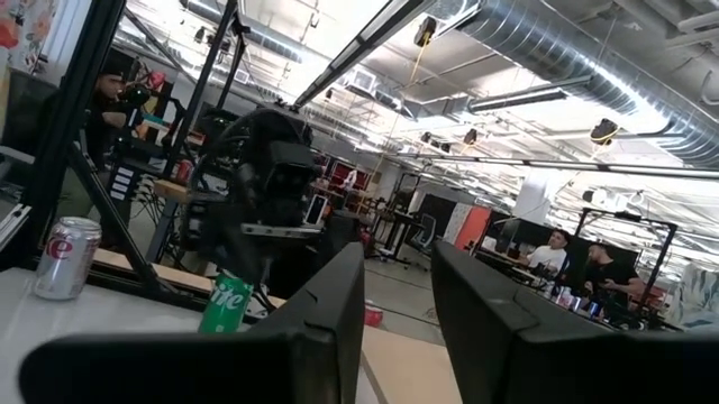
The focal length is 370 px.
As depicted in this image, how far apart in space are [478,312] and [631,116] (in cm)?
424.4

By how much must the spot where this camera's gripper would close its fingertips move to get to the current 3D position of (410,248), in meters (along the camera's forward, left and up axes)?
(5.186, -0.750, -0.669)

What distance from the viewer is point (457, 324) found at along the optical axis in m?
0.085

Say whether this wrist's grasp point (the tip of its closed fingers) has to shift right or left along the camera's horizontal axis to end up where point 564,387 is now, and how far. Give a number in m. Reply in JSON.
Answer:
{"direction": "right", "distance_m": 0.018}

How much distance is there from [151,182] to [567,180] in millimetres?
5114

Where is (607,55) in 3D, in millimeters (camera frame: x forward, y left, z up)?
(2975, -2059, 1207)

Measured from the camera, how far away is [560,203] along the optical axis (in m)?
5.055

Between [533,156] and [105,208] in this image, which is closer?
[105,208]

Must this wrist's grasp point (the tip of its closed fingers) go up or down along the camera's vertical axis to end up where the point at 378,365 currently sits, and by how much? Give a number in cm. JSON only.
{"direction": "down", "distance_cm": 17.7}

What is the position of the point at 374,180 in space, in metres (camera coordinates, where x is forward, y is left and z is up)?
(5.430, -0.243, 0.316)

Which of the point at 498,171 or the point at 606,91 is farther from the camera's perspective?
the point at 498,171

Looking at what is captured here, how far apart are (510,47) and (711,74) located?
5.621 feet

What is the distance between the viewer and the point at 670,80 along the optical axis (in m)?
3.221

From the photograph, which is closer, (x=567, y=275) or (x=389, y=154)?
(x=567, y=275)

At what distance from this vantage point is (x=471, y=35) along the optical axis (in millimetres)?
2952

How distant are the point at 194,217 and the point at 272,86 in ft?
17.553

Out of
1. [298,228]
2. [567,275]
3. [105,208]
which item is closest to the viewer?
[298,228]

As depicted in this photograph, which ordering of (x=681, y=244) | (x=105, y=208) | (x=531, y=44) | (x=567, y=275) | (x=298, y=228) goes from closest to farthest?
(x=298, y=228)
(x=105, y=208)
(x=531, y=44)
(x=567, y=275)
(x=681, y=244)

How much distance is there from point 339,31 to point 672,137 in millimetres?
3669

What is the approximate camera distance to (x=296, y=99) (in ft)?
17.787

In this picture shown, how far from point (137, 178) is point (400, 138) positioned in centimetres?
409.7

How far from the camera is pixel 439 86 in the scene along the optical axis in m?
5.168

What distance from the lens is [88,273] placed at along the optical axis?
658mm

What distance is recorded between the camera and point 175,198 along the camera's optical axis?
6.238 ft

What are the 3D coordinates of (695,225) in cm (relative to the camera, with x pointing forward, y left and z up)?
(461.7, -433.4, -30.5)

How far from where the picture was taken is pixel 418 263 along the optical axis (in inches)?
207.16

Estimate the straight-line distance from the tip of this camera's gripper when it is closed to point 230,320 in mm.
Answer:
589
